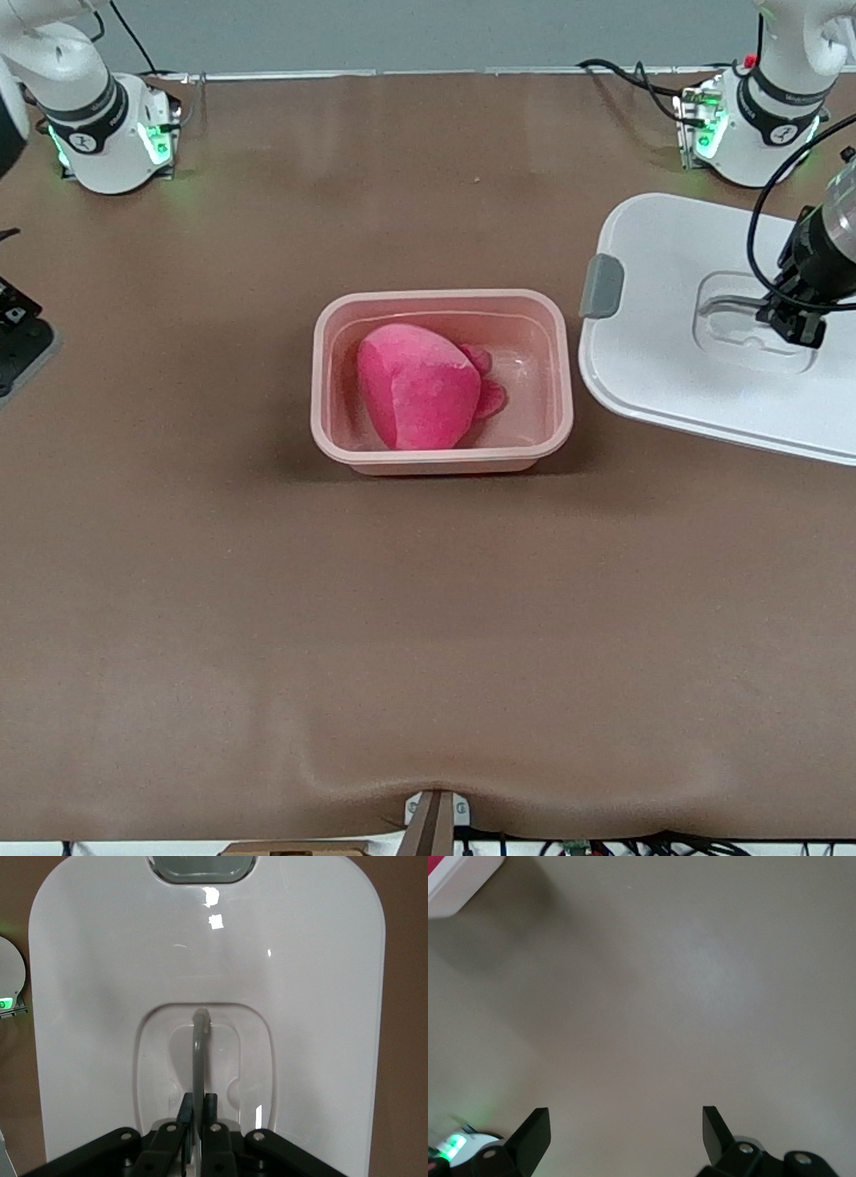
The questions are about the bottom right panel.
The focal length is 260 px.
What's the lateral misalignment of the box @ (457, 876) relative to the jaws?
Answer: 23.3 centimeters to the left.
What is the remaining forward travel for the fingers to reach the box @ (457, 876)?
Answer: The box @ (457, 876): 20.5 centimeters.
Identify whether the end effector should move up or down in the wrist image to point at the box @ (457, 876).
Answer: Looks like up.
